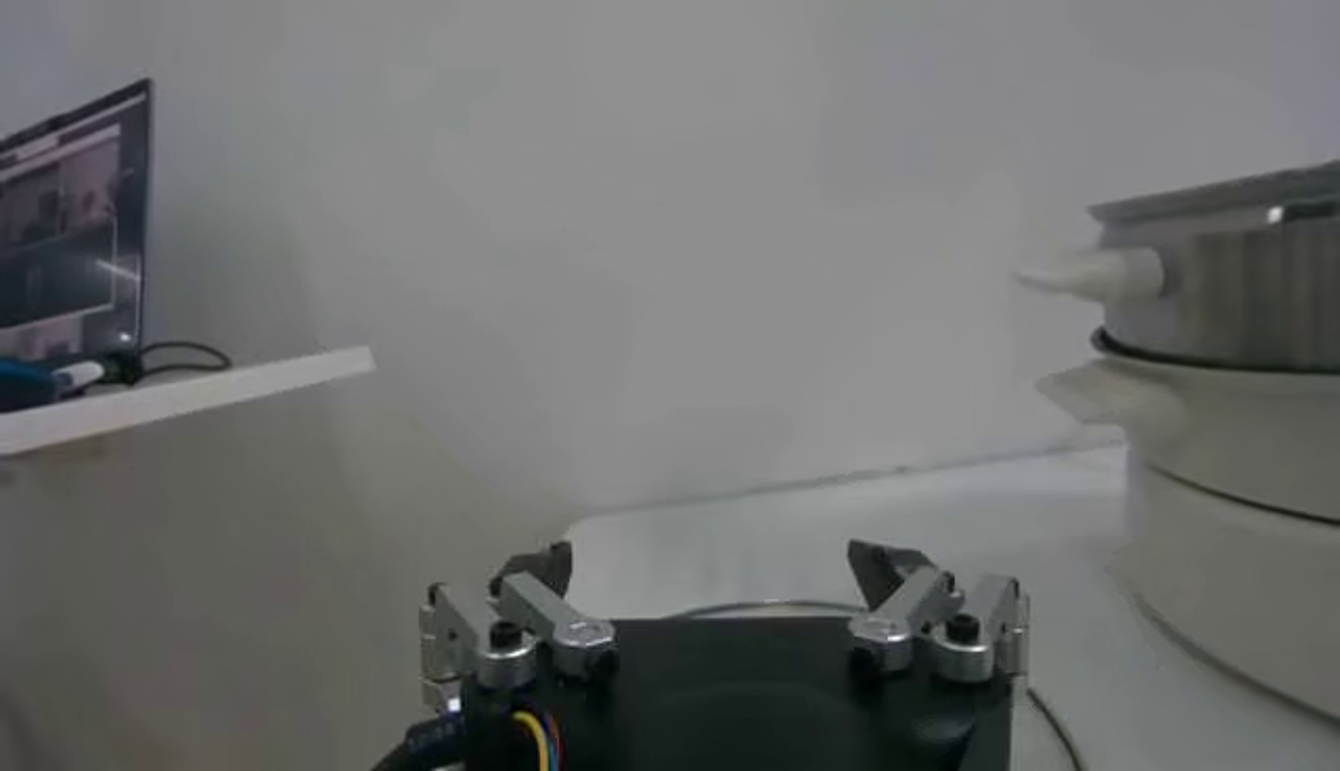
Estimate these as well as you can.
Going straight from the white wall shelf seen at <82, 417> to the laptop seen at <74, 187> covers forty-eight centimetres.
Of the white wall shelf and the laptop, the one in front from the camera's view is the white wall shelf.
